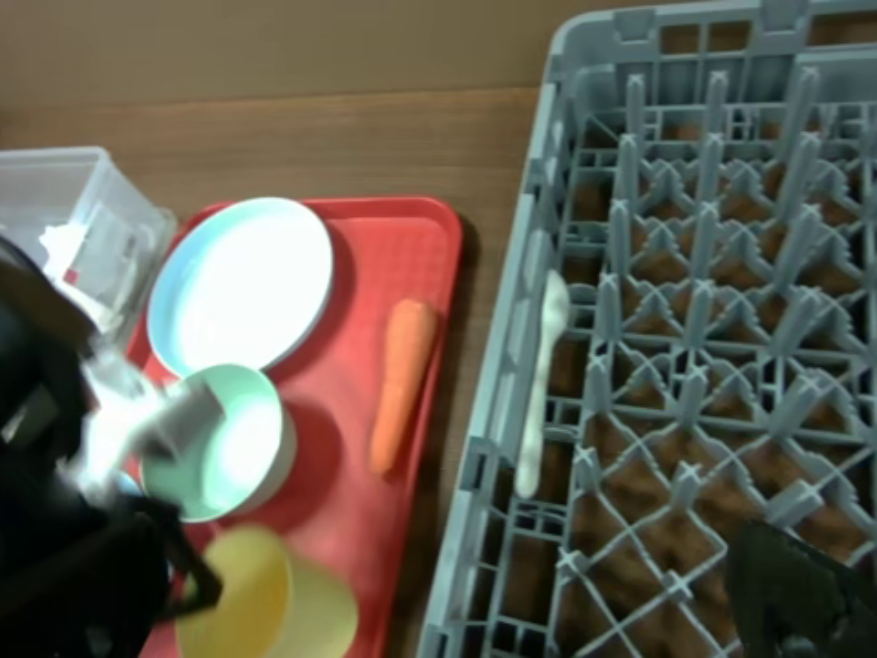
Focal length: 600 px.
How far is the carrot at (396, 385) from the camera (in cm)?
43.0
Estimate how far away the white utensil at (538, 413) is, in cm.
40.4
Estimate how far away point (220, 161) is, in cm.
63.6
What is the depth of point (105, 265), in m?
0.53
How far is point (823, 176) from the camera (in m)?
0.41
